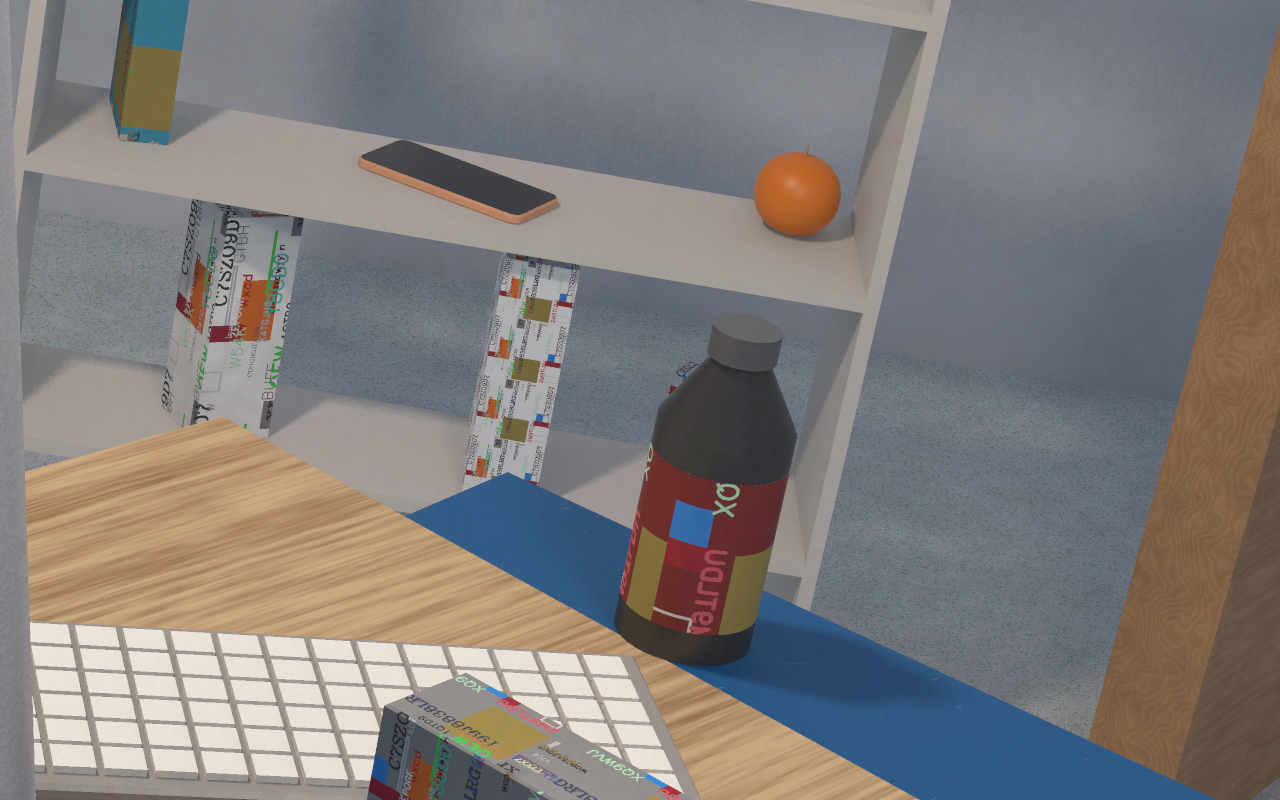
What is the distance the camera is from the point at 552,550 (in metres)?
1.682

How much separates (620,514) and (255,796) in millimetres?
1683

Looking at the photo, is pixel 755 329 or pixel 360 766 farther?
pixel 755 329

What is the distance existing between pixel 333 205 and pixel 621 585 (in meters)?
1.360

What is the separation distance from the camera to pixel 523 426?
3.033m

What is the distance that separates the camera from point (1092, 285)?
13.706 feet

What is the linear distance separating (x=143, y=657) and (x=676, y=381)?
1.690 metres

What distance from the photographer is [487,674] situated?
1.525 meters

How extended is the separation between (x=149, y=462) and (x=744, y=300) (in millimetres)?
2517

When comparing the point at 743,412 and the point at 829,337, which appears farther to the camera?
the point at 829,337

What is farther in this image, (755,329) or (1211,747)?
(1211,747)

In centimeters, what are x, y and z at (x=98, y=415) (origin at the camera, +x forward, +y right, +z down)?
(307.1, -43.9, 1.3)

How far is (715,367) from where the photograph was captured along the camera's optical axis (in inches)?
61.94

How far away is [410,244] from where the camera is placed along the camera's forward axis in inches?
163.14

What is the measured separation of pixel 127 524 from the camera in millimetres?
1625

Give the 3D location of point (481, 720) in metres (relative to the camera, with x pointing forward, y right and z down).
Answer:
(1.143, -0.048, 0.097)

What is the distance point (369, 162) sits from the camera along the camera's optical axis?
9.918 ft

